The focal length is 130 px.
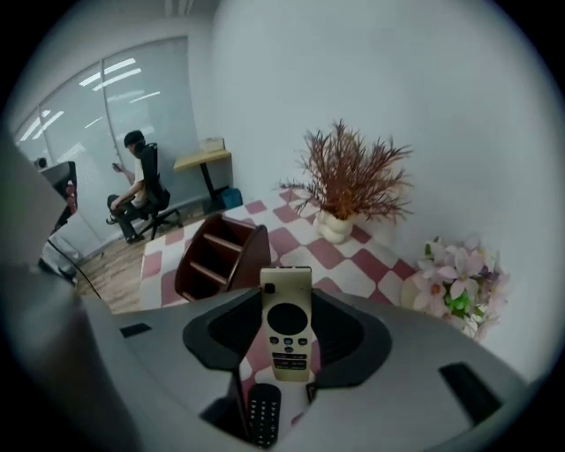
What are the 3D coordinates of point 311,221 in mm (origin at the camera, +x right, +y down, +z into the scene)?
(78, -12, 396)

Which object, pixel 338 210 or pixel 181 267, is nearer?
pixel 181 267

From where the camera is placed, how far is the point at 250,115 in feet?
2.02

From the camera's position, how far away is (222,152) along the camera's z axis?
1296 mm

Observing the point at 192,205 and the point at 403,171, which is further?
the point at 192,205

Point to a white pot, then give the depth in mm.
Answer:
(335,229), 295 mm

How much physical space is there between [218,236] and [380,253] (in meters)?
0.39

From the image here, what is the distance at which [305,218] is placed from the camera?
1.330 ft

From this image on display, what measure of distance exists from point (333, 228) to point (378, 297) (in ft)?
0.59

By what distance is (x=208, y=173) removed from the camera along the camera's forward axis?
150.8cm

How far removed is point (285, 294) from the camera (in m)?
0.09

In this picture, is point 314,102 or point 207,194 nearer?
point 314,102

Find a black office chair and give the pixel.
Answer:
(154,183)

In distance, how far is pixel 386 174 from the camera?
0.22 metres

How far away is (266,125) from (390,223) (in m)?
0.63

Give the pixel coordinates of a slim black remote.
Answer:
(263,413)

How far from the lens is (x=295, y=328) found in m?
0.09

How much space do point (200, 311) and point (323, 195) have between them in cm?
29.0

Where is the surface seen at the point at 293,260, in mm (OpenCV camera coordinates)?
(19, 81, 295)

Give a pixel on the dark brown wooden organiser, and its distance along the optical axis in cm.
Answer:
[215,257], 23.1 cm

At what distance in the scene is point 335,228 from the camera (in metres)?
0.29
